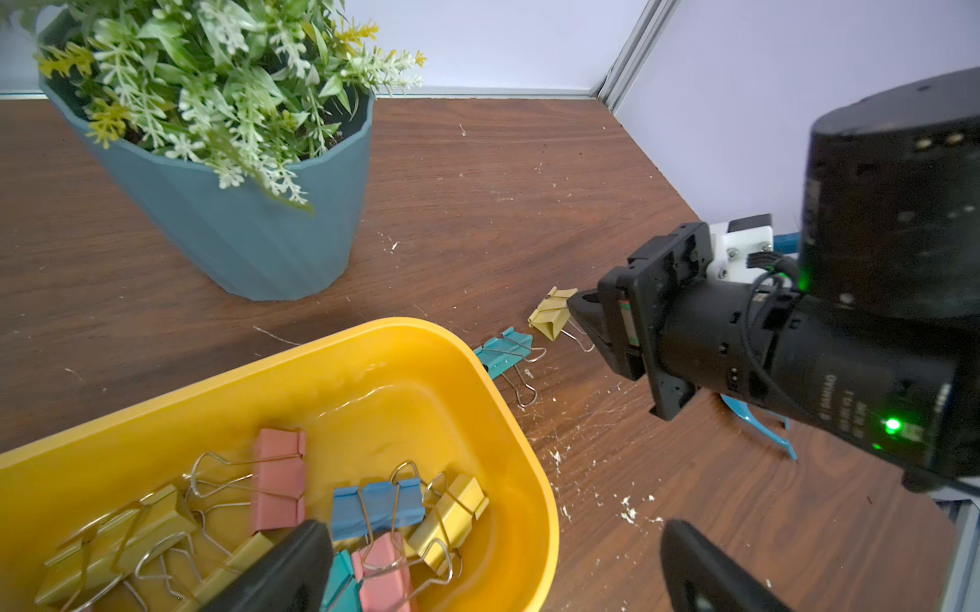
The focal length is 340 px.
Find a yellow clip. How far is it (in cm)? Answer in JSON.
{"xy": [447, 524], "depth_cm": 20.4}
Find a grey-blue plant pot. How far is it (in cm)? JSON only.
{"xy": [273, 251], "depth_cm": 19.5}
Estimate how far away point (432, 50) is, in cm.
40.1
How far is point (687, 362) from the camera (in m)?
0.178
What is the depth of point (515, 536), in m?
0.205
